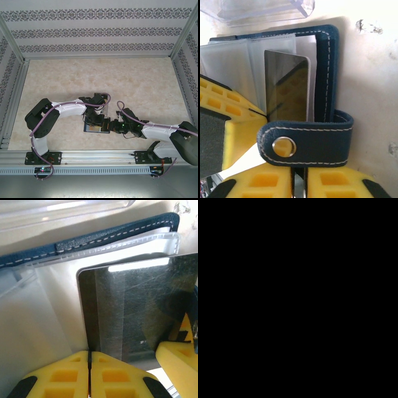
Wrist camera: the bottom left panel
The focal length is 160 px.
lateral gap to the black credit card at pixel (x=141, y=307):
1 inch right.
